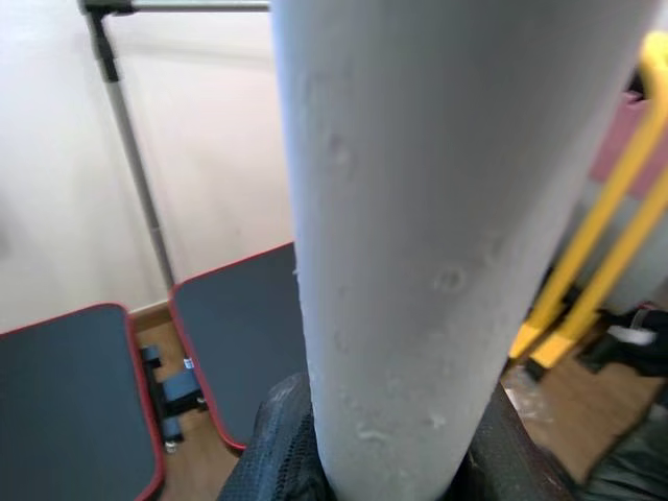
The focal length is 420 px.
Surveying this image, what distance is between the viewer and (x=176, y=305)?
78.6cm

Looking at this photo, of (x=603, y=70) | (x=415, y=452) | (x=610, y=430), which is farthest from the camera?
(x=610, y=430)

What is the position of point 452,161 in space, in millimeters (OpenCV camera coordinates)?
(13, -9, 46)

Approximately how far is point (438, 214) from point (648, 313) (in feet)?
3.703

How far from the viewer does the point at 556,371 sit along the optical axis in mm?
978

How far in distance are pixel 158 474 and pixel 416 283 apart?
1.941 feet

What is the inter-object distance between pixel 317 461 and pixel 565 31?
0.227 feet

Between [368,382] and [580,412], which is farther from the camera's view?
[580,412]

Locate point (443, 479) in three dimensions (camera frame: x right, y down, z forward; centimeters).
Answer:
(2.0, 4.2, 7.4)

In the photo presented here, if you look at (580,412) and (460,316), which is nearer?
(460,316)

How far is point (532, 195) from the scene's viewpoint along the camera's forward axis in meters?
0.047

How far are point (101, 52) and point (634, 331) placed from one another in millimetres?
1164

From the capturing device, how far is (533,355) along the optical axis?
0.969 m

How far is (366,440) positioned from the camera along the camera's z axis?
0.065 meters

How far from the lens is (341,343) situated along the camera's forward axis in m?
0.056

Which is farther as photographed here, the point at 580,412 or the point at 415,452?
the point at 580,412

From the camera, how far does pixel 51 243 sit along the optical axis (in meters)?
0.941

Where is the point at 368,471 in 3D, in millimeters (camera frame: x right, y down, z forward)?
(6, 38, 69)

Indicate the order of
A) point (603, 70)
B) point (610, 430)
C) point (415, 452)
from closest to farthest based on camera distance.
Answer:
1. point (603, 70)
2. point (415, 452)
3. point (610, 430)

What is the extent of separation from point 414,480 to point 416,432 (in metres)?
0.014

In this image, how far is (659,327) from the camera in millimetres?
917

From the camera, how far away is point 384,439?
0.064 meters
